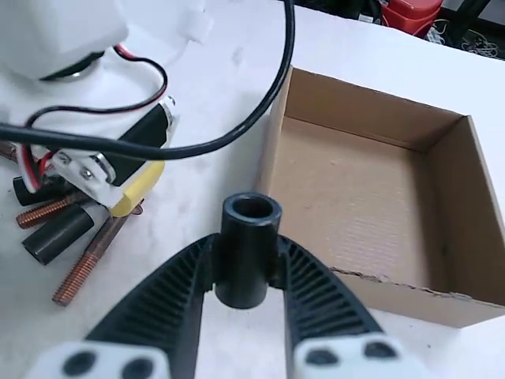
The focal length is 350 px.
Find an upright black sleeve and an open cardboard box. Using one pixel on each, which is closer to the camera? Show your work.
Upright black sleeve: pixel (251, 224), depth: about 11.1 cm
Open cardboard box: pixel (371, 118), depth: about 28.0 cm
Depths: 11.1 < 28.0
Closer to the camera: upright black sleeve
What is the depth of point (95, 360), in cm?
7.2
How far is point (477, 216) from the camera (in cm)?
23.0
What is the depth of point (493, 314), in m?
0.20
